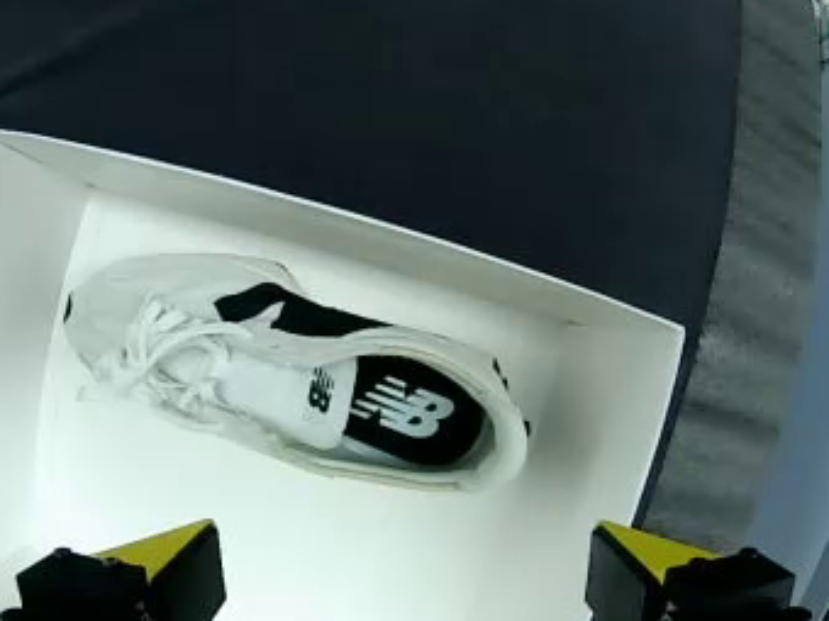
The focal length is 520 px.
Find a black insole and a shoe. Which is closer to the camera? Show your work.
Black insole: pixel (415, 415), depth ≈ 30.5 cm
Shoe: pixel (208, 337), depth ≈ 25.8 cm
Depths: 25.8 < 30.5
Closer to the camera: shoe
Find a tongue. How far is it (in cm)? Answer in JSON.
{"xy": [301, 403], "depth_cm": 25.8}
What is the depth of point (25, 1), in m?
0.310
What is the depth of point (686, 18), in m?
0.354
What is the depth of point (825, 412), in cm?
38.3
